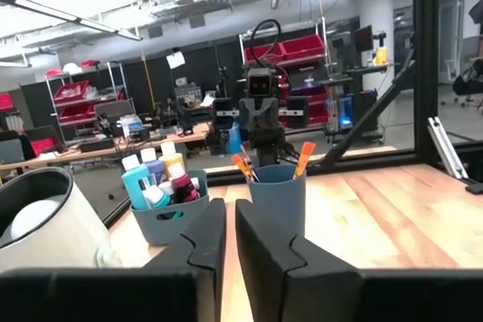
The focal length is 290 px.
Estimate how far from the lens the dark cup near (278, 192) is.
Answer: The dark cup near (278, 192) sits 38.8 centimetres from the camera.
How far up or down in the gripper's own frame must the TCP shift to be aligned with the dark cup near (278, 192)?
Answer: The gripper's vertical error to the dark cup near (278, 192), expressed in its own frame, is 11.4 centimetres down.
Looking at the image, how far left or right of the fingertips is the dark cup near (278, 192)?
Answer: Laterally, the dark cup near (278, 192) lies away from the gripper tips by 8.8 centimetres right.
